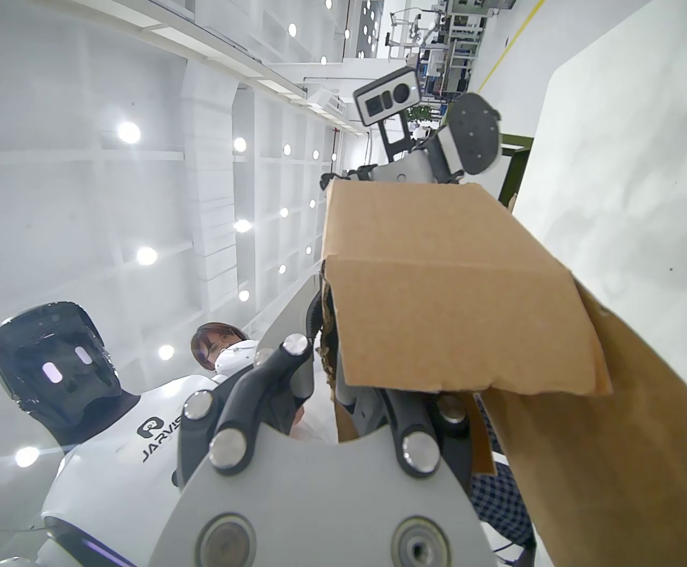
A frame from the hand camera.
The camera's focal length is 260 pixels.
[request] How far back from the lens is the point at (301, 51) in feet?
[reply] 14.8
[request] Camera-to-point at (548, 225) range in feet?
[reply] 1.3
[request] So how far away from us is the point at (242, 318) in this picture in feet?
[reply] 17.1
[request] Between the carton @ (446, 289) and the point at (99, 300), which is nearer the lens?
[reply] carton @ (446, 289)
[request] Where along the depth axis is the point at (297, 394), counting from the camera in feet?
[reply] 0.3
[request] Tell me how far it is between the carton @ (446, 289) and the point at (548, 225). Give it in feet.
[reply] 1.4
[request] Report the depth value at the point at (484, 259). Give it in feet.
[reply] 0.3
